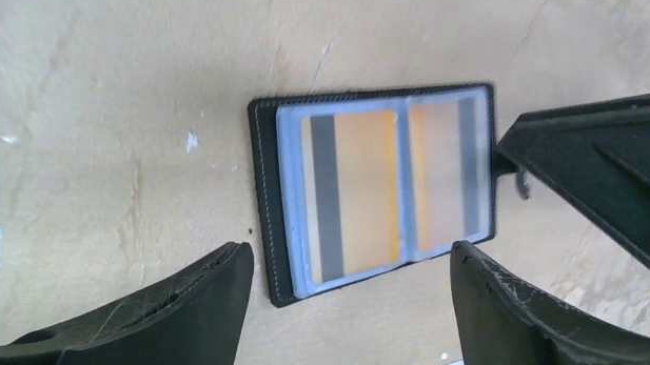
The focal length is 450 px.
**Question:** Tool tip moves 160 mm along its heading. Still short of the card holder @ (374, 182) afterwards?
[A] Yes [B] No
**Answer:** B

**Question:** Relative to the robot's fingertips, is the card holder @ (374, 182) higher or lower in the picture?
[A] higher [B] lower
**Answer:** A

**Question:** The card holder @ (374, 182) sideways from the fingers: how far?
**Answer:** 8 mm to the right

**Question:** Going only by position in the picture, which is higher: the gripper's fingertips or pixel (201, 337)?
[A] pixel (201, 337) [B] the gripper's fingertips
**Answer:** B

